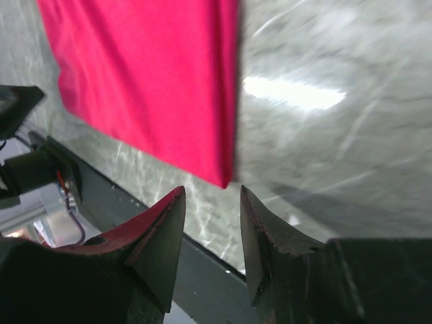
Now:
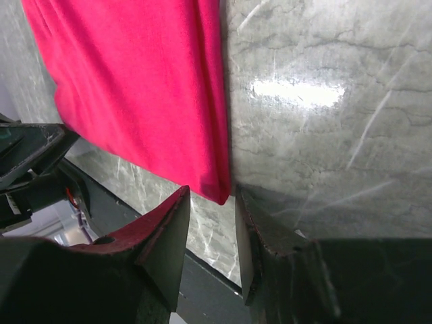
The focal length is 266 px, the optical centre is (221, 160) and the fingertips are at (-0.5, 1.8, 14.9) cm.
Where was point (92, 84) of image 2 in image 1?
[104, 72]
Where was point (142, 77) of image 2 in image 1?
[157, 70]
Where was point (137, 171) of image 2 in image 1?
[138, 157]
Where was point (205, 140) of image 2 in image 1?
[214, 131]
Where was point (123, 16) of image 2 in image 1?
[144, 13]
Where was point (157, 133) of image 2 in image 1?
[167, 123]
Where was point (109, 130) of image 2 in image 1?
[117, 117]
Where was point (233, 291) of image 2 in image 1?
[225, 270]
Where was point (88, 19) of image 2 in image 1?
[108, 11]
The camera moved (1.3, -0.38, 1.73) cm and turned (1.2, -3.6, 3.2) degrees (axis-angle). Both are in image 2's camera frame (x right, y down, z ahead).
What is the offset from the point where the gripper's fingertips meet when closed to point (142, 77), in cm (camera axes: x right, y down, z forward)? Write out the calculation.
In image 1: (157, 70)
Lens distortion: small
Without the rotation = (157, 70) rotated by (-1.2, 3.6, -3.2) degrees = (170, 80)
Parallax in x = 170 - 142 = 28 px
Pixels from centre = 170 - 221 = -51 px
Depth = (focal length * move right - pixels from centre * move ahead) / parallax = (266 * 1.3 - (-51) * 1.73) / 28 = (345.8 - (-88.23)) / 28 = 434.03 / 28 = 15.5 cm
Right of the camera = (x - centre x) * depth / focal length = (142 - 221) * 15.5 / 266 = -4.6 cm
Down from the camera = (y - centre y) * depth / focal length = (77 - 160) * 15.5 / 266 = -4.8 cm
From the fingertips = (right, down, depth) - fingertips = (-4.6, -4.8, 15.5) - (-0.5, 1.8, 14.9) = (-4.1, -6.6, 0.6) cm
Between the fingers? no
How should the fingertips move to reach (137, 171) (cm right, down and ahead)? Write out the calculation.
In image 1: (138, 157)
Lens distortion: small
Without the rotation = (138, 157) rotated by (-1.2, 3.6, -3.2) degrees = (156, 167)
Parallax in x = 156 - 137 = 19 px
Pixels from centre = 156 - 221 = -65 px
Depth = (focal length * move right - pixels from centre * move ahead) / parallax = (266 * 1.3 - (-65) * 1.73) / 19 = (345.8 - (-112.45)) / 19 = 458.25 / 19 = 24.1 cm
Right of the camera = (x - centre x) * depth / focal length = (137 - 221) * 24.1 / 266 = -7.6 cm
Down from the camera = (y - centre y) * depth / focal length = (171 - 160) * 24.1 / 266 = 1.0 cm
From the fingertips = (right, down, depth) - fingertips = (-7.6, 1.0, 24.1) - (-0.5, 1.8, 14.9) = (-7.1, -0.8, 9.2) cm
Between the fingers? no
